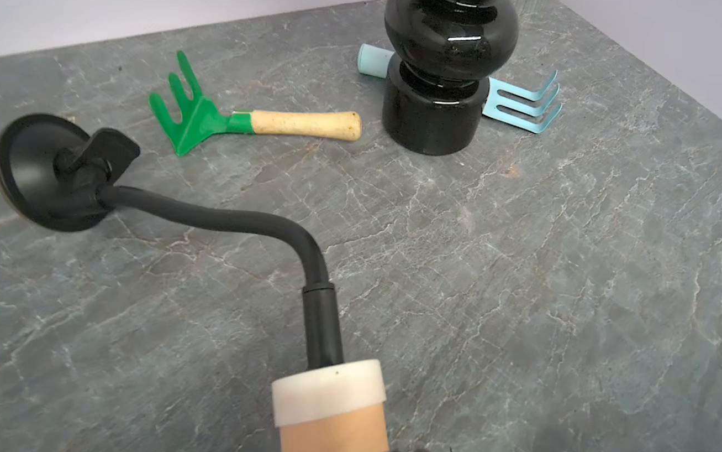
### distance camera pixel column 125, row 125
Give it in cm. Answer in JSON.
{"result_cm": 33.5}

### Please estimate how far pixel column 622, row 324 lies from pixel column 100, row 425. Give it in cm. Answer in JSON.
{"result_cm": 33.2}

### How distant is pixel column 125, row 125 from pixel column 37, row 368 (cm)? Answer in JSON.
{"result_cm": 19.1}

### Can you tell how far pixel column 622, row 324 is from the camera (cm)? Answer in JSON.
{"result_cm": 25.0}

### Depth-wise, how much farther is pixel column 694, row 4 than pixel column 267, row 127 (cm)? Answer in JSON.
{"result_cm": 11.8}

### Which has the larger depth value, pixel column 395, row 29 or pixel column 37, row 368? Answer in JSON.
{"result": "pixel column 395, row 29"}

